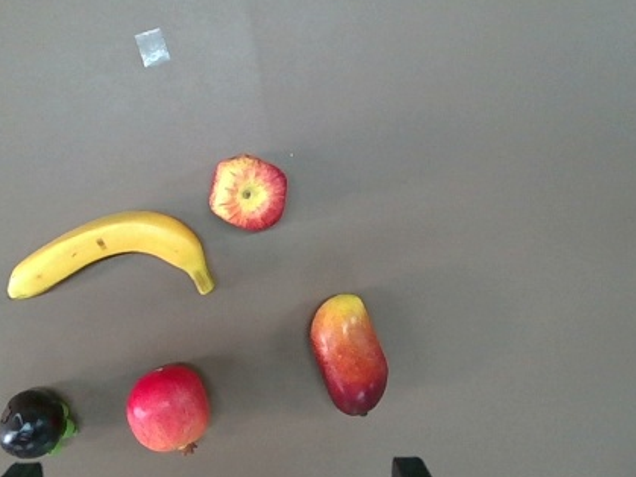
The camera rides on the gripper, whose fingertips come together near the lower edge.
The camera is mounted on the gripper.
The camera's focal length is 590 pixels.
Question: Side of the banana @ (135, 231) with respect to the end effector: left or right? Reply in plain English.
Answer: Left, judging by the image.

Question: What lateral correction lines the TCP up with the apple @ (249, 186)? Reply in plain English.
Answer: Best guess: 0.1cm to the right.

Question: I need the approach-axis distance from the fingertips to the apple @ (249, 186). Reply in plain English.
Answer: 34.6cm forward.

Question: How far forward, along the gripper's axis, is the banana @ (135, 231) from the tips of the jaws? Reply in plain English.
Answer: Roughly 37.0cm.

